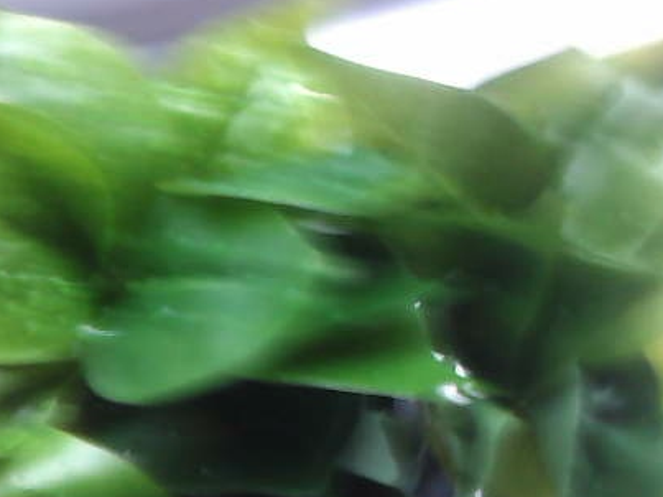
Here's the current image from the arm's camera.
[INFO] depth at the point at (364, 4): 56.5 centimeters
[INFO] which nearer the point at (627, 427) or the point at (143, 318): the point at (143, 318)
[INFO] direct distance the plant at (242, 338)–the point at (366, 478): 4.8 centimeters
